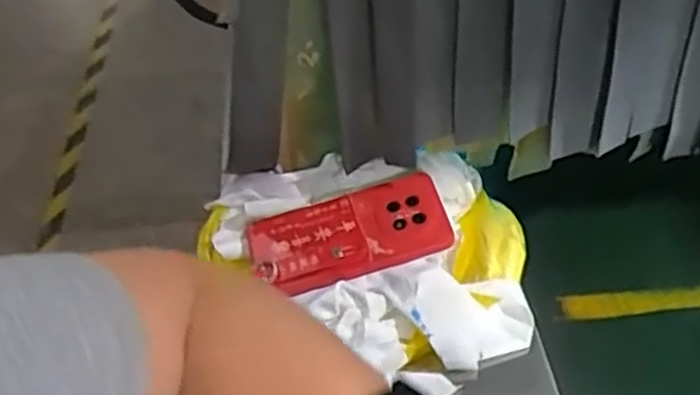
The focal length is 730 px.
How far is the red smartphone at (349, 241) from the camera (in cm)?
61.7
